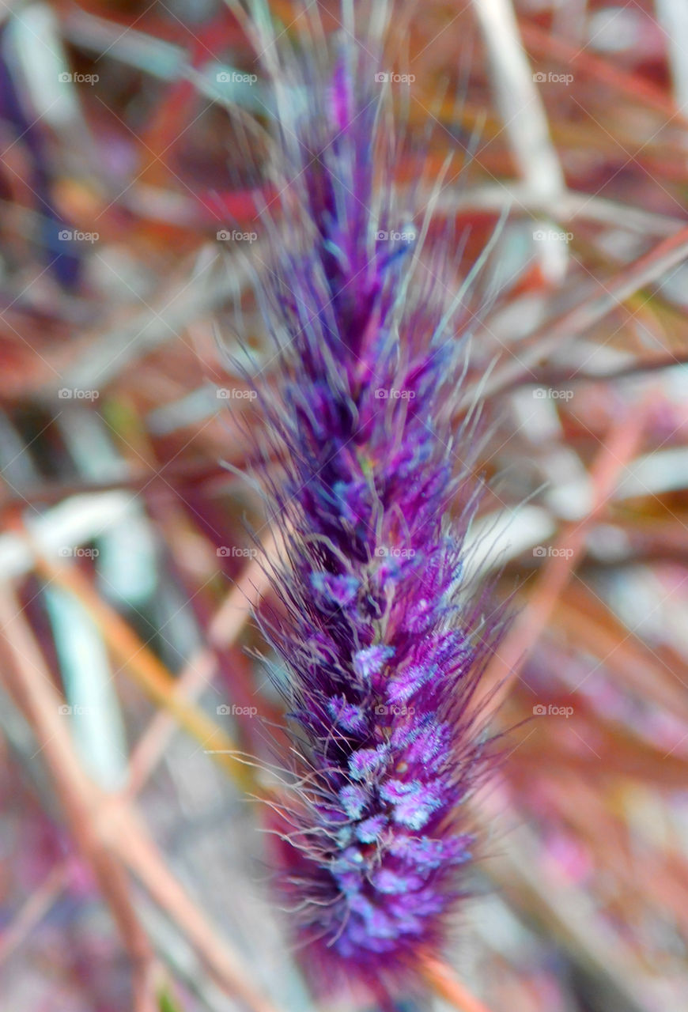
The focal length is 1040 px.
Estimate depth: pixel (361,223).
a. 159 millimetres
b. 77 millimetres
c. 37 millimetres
b.

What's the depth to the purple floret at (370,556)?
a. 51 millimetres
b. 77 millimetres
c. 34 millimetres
b.

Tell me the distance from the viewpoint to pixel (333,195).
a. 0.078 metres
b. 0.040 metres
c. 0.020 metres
a.

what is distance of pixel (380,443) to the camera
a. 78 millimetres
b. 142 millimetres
a.

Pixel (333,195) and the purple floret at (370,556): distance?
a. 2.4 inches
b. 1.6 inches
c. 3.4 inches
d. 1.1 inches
d.

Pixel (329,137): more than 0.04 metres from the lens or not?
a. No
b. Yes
b.

